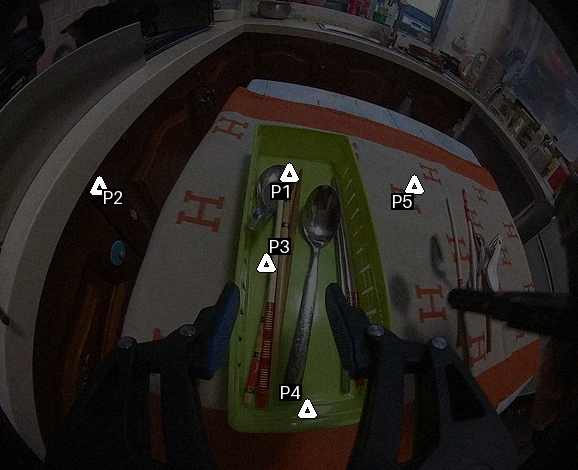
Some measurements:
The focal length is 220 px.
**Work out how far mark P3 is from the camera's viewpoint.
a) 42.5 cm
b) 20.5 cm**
b

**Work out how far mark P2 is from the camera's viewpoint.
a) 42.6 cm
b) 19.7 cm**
b

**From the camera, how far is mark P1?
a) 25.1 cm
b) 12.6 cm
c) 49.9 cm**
a

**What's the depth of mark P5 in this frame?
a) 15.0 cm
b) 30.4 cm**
b

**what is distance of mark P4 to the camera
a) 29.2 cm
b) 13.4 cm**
b

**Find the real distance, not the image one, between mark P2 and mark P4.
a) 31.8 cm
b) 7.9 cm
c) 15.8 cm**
a

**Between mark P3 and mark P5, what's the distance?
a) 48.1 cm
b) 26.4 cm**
b

